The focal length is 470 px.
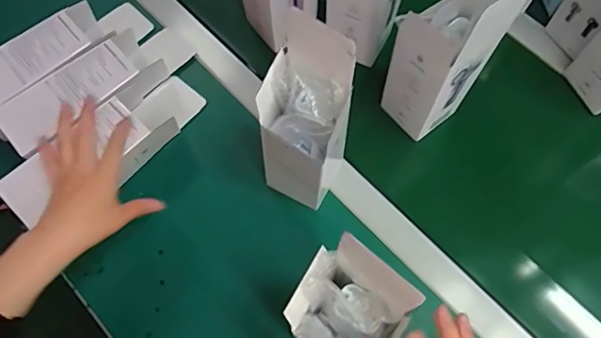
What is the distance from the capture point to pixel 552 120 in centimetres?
68.2

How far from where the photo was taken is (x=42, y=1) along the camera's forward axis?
749 mm

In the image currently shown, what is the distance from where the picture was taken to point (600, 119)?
0.64 meters

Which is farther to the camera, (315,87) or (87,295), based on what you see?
(87,295)

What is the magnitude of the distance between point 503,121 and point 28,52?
664mm

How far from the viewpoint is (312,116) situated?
0.43 m

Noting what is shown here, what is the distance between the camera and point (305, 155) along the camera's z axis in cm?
45.4

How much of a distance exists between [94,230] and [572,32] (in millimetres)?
625

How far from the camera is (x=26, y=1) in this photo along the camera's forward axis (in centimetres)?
73.9

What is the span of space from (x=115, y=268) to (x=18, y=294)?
0.513 ft

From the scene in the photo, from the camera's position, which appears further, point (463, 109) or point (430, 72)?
point (463, 109)

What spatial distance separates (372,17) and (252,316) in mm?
386

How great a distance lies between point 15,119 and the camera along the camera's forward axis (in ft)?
1.89

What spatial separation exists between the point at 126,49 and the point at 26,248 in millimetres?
317

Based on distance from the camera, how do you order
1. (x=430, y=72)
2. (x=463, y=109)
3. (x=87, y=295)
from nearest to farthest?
1. (x=430, y=72)
2. (x=87, y=295)
3. (x=463, y=109)

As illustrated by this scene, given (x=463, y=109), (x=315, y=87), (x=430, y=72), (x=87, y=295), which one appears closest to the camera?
(x=315, y=87)

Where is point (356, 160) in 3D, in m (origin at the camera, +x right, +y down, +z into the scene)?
(0.097, -0.015, 0.806)

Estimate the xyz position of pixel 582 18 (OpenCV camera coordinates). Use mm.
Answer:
(358, -190, 591)

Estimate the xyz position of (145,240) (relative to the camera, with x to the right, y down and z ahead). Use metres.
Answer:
(-0.185, 0.085, 0.567)

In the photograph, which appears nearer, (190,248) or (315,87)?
(315,87)

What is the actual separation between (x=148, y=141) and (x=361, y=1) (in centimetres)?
29.8

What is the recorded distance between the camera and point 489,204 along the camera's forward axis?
2.614 feet

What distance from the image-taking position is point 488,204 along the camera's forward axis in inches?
31.42
